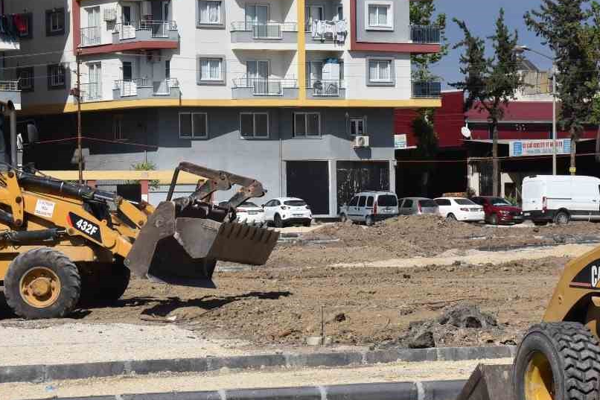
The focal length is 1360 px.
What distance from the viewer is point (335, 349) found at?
1684 centimetres

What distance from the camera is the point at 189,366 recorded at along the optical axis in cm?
1508

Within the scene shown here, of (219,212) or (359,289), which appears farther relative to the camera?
(359,289)

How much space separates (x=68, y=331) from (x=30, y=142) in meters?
4.05

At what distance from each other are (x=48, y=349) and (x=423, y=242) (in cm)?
2631

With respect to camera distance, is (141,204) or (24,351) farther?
(141,204)

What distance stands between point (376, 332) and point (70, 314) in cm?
524

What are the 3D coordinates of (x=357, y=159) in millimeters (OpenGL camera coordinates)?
(3066, 2141, -72452)

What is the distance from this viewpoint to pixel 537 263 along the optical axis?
3143cm

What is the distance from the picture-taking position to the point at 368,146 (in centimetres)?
7283

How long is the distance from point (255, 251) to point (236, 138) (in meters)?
49.7

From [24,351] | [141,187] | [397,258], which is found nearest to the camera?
[24,351]

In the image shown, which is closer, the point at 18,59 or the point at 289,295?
the point at 289,295

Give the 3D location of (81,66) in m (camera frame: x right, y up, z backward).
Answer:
(-11.40, 6.96, -70.66)

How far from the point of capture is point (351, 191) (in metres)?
72.2

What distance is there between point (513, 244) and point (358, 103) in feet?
106

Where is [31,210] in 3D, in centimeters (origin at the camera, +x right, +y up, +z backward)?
(-412, -16, -2081)

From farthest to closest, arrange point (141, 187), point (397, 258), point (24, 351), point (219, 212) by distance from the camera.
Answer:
1. point (141, 187)
2. point (397, 258)
3. point (219, 212)
4. point (24, 351)

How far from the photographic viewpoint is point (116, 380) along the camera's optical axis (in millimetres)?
14472

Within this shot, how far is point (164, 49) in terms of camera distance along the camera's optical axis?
2688 inches

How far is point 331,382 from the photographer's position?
44.9ft

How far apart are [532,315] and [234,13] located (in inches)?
2035

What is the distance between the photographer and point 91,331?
19.0 m
